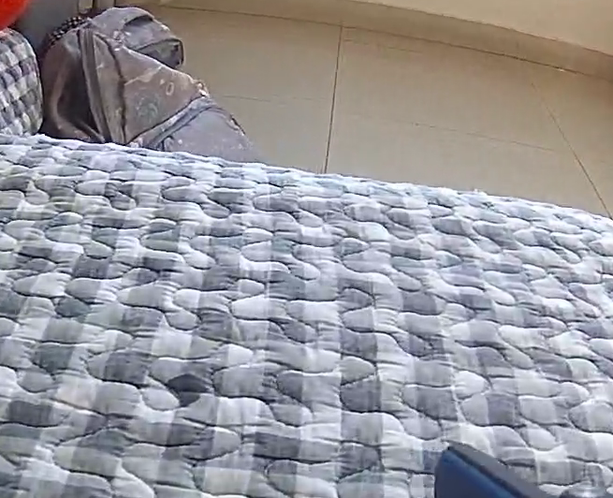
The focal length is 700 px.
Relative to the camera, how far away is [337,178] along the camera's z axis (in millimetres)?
420

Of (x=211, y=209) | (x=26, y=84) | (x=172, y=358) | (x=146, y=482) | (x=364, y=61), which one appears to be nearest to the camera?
(x=146, y=482)

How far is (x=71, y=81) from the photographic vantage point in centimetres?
74.2

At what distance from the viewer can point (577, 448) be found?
0.256 m

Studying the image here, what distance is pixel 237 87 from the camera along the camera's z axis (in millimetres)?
1650

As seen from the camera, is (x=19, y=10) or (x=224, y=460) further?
(x=19, y=10)

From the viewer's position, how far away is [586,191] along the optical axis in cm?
145.4

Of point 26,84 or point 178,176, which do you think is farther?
point 26,84

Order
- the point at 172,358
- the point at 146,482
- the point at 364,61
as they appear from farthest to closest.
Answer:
the point at 364,61, the point at 172,358, the point at 146,482

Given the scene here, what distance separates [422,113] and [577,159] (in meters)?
0.398

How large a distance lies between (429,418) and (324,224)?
13.9 cm

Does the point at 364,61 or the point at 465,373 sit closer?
the point at 465,373

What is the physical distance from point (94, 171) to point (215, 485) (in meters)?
0.233

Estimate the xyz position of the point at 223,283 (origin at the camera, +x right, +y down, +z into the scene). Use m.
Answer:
(-0.038, 0.016, 0.319)

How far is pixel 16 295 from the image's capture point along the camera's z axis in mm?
293

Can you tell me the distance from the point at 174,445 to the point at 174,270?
4.19 inches

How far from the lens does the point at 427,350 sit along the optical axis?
0.978ft

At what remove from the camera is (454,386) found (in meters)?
0.281

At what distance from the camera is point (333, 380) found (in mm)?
274

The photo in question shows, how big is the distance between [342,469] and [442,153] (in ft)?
4.301

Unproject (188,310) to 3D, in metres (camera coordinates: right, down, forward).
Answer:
(-0.051, 0.027, 0.300)

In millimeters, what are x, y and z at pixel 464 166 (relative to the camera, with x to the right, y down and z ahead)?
(338, -176, 1450)

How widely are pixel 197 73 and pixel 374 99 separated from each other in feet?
1.468
